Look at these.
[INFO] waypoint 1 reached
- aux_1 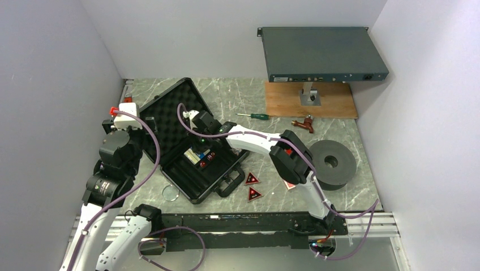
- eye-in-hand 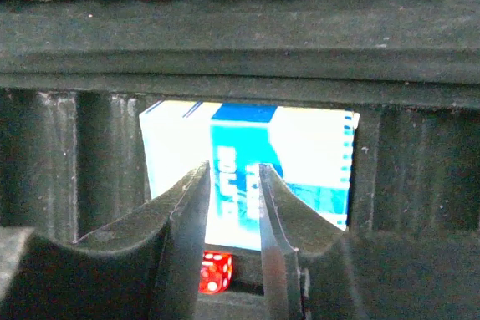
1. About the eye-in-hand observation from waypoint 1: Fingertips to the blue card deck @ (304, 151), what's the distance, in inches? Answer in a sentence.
The gap between the jaw tips and the blue card deck @ (304, 151) is about 1.3 inches.
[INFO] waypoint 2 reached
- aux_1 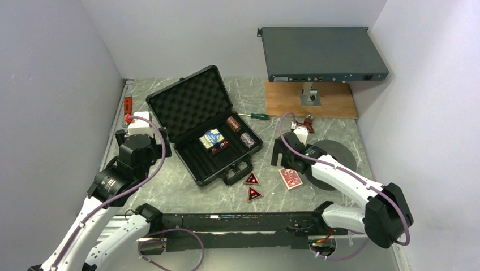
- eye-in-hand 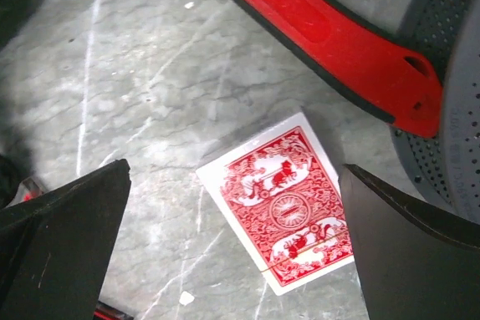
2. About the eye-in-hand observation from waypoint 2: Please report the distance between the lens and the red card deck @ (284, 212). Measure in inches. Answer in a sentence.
The camera is separated from the red card deck @ (284, 212) by 7.8 inches.
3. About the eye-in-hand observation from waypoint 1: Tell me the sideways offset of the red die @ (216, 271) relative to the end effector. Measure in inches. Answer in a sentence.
The lateral offset of the red die @ (216, 271) from the gripper fingertips is 0.4 inches left.
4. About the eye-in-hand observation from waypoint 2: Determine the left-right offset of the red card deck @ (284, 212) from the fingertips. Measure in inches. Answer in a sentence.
The horizontal offset in the image from the tool tip to the red card deck @ (284, 212) is 1.0 inches right.
